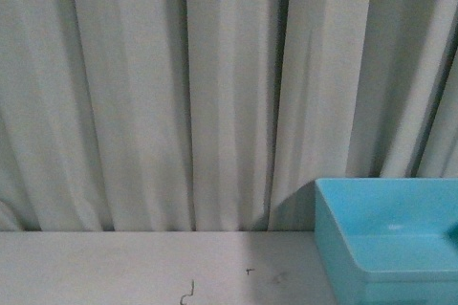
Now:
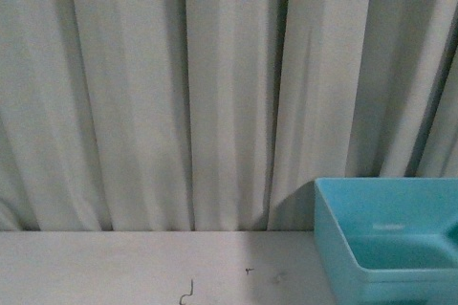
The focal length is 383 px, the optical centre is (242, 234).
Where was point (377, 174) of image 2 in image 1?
[377, 175]
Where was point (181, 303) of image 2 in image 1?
[181, 303]
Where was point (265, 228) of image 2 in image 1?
[266, 228]
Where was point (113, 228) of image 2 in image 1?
[114, 228]
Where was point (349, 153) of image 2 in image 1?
[350, 153]
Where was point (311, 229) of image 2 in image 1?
[312, 230]
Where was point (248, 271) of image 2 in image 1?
[248, 271]
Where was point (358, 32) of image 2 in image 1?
[358, 32]
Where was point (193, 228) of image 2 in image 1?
[194, 228]
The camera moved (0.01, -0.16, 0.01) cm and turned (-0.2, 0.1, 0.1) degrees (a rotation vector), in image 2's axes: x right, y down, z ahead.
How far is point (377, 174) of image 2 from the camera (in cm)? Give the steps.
In image 1: (377, 175)
Lens distortion: small
With the camera's turn undone = (377, 175) rotated by (0.2, -0.1, -0.1) degrees = (376, 173)
Disparity in x = 376 - 377 = -1 px, too small to triangulate
Depth by eye ≈ 59.7 cm
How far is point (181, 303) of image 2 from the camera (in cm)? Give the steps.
In image 1: (181, 303)
Lens distortion: small
With the camera's turn undone = (181, 303) rotated by (0.2, -0.1, -0.1) degrees = (180, 302)
Disparity in x = 180 - 181 = -1 px, too small to triangulate
Depth by eye ≈ 48.6 cm
